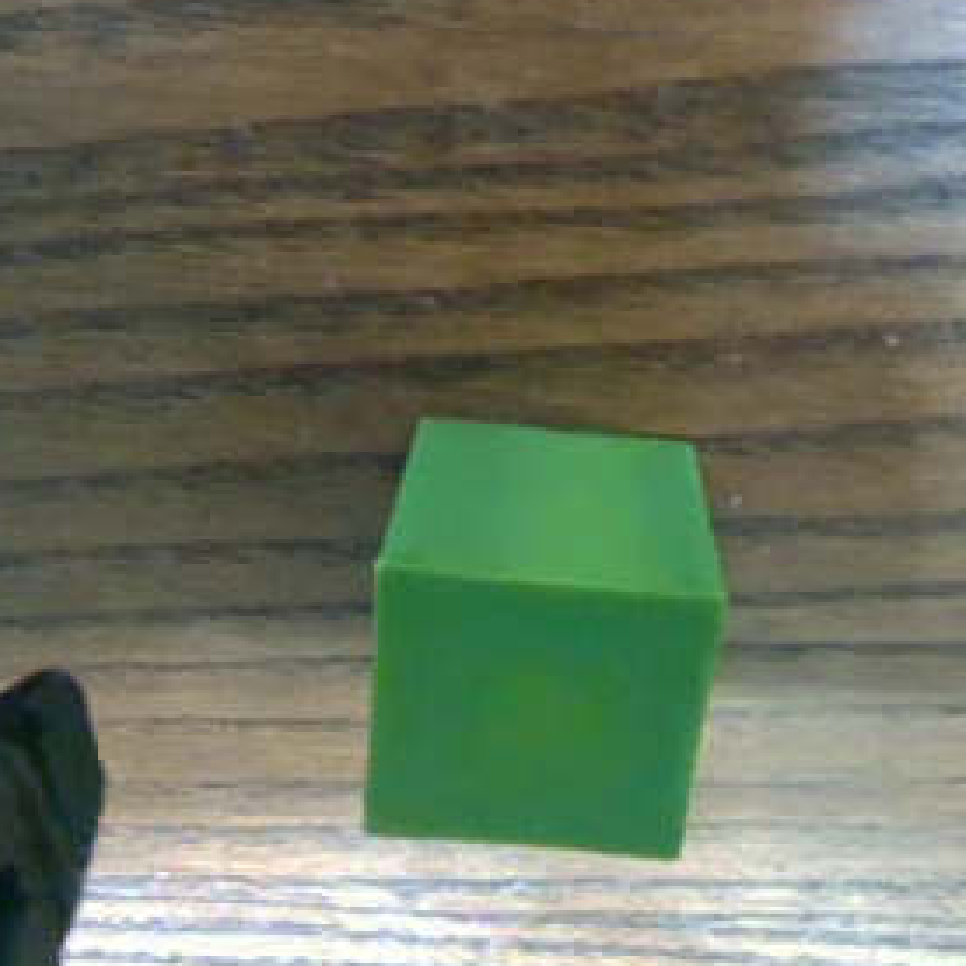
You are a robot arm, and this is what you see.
The breadth of the green cube near (551, 575) is about 1 inch.
